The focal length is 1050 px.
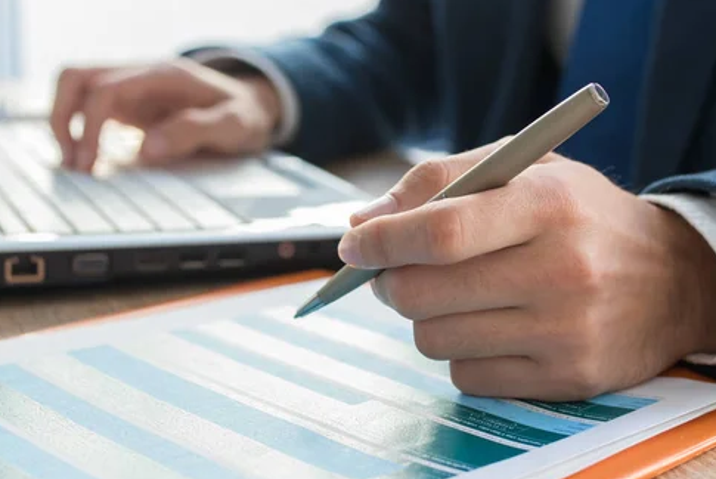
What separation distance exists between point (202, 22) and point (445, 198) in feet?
8.03

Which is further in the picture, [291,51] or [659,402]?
[291,51]

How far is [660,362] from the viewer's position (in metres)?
0.53

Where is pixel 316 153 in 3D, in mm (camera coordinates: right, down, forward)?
(-43, -89, 1085)

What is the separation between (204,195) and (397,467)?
15.5 inches

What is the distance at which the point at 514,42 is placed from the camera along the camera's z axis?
1.12 meters

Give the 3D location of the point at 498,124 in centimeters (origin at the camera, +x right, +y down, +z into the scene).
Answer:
(15, -12, 114)

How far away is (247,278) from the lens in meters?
0.68

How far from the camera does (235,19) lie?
2775 mm

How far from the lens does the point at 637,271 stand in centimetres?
52

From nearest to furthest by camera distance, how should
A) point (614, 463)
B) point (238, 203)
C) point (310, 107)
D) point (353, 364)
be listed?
point (614, 463)
point (353, 364)
point (238, 203)
point (310, 107)

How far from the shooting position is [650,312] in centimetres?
53

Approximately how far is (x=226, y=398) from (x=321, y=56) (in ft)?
2.39

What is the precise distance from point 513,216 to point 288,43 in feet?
2.36

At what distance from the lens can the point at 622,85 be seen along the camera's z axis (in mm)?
987

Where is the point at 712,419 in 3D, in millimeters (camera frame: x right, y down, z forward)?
(162, 82, 486)

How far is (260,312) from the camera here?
1.96 ft

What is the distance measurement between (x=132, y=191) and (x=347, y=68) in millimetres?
449

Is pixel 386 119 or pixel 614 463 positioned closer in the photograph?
pixel 614 463

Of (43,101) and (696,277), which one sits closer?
(696,277)

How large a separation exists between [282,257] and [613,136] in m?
0.45

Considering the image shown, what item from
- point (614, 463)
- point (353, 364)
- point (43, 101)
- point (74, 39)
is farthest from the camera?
point (74, 39)

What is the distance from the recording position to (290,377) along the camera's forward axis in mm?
505
